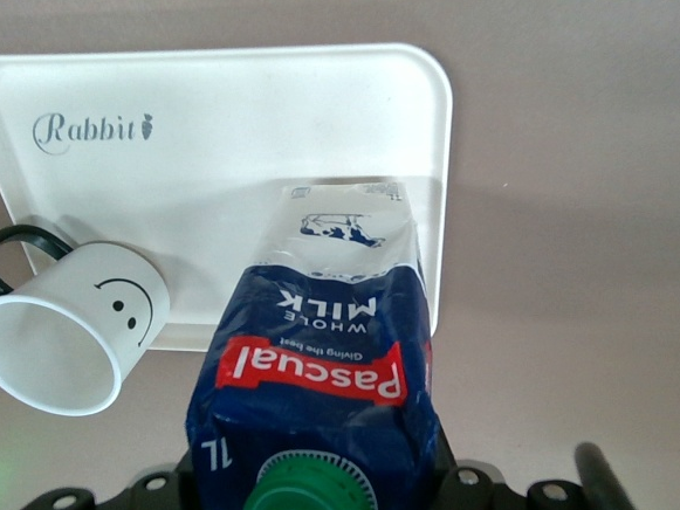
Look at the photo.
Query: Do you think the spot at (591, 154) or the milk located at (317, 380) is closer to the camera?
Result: milk located at (317, 380)
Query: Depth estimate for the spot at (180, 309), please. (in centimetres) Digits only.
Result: 36.7
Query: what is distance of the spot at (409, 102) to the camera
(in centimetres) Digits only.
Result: 27.5
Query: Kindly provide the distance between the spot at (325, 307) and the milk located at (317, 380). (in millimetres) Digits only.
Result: 38
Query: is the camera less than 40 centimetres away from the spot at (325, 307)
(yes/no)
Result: Yes
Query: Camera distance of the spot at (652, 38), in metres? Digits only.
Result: 0.248
